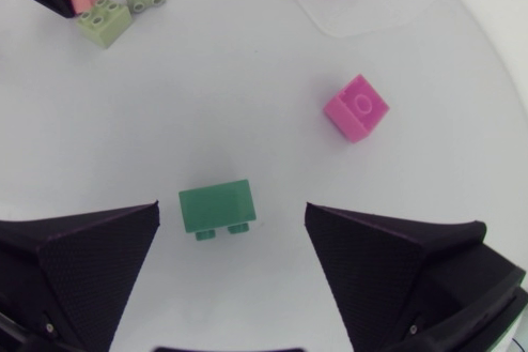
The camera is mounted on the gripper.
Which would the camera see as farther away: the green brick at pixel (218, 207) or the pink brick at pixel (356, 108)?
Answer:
pink brick
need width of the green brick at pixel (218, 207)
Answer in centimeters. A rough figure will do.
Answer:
2
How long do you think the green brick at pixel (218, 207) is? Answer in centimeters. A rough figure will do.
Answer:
3
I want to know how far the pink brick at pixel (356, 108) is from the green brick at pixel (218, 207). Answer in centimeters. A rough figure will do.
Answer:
10
